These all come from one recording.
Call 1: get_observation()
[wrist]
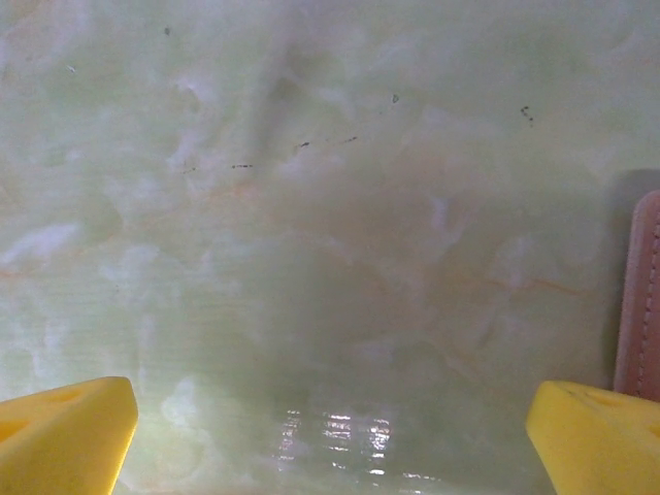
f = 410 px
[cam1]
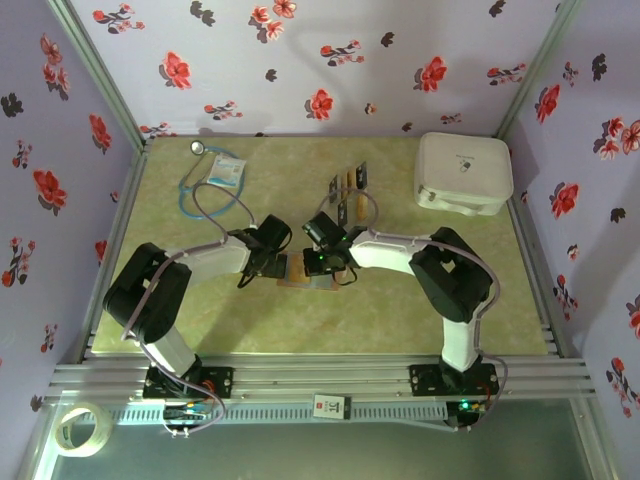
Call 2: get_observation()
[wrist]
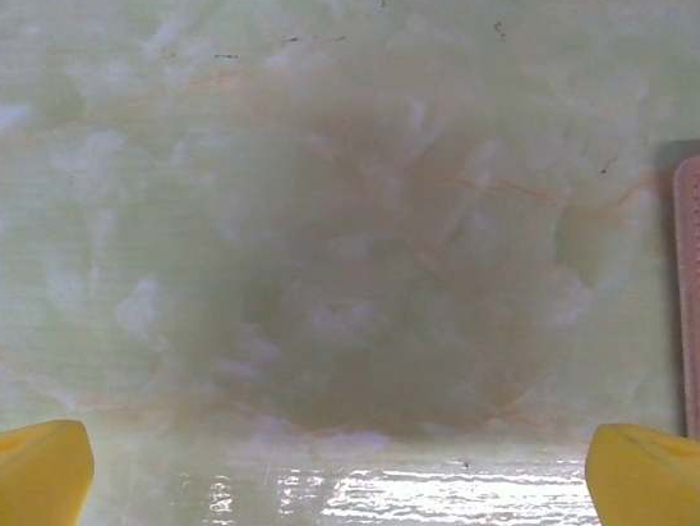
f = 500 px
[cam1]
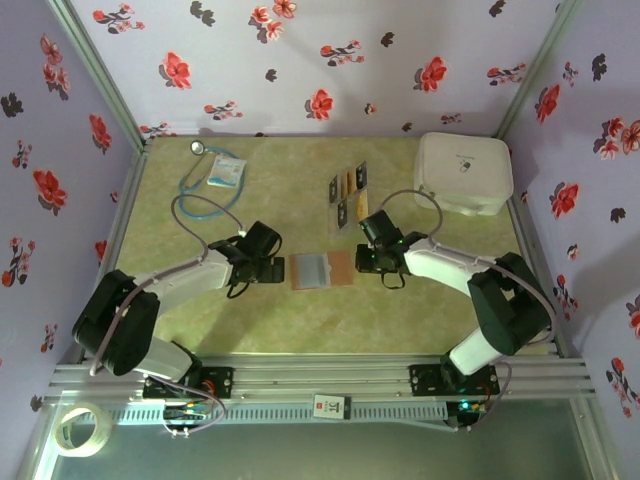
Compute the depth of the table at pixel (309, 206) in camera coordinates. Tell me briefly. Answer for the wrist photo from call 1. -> Close to 9.9 centimeters.
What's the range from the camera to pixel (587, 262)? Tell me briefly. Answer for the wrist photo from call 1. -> 8.8 centimeters, roughly.
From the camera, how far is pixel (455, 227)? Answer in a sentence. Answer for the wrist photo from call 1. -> I'd say 9.3 centimeters.
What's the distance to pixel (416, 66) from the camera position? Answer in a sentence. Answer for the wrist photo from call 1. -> I'd estimate 9.2 centimeters.
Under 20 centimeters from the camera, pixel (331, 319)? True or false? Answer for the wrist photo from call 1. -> True.
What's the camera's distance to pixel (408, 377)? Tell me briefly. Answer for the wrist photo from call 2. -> About 12.6 centimeters from the camera.
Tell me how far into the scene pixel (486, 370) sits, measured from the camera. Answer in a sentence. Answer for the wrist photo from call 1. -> The depth is 9.4 centimeters.
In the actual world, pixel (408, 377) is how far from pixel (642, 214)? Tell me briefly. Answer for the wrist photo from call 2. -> About 7.0 centimeters.
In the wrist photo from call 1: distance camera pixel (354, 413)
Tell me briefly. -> 10.1 centimeters.
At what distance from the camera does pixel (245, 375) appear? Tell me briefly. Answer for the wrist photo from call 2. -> Roughly 12.6 centimeters from the viewpoint.
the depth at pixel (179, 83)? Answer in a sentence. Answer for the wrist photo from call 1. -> The depth is 10.4 centimeters.
